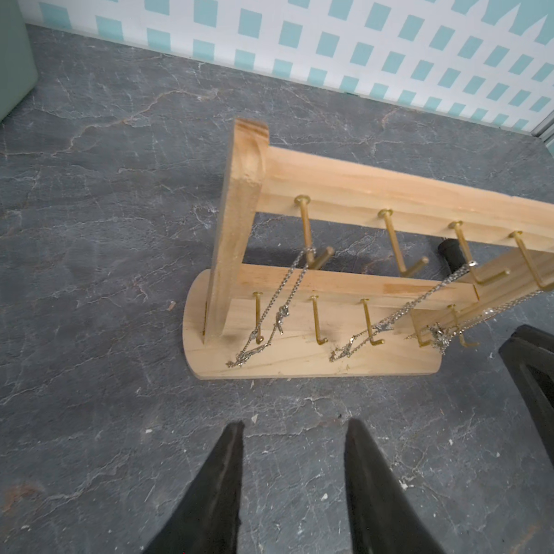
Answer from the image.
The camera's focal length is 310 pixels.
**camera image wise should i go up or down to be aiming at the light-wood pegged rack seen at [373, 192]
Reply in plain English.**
Going by the hand-eye camera, the hand must shift toward the light-wood pegged rack seen at [373, 192] up.

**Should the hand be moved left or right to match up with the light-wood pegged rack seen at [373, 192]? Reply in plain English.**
To reach the light-wood pegged rack seen at [373, 192], the hand has to go right.

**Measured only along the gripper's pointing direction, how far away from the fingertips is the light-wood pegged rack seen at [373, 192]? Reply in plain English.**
In the pointing direction, the distance still to close between the jaws and the light-wood pegged rack seen at [373, 192] is 74 mm.

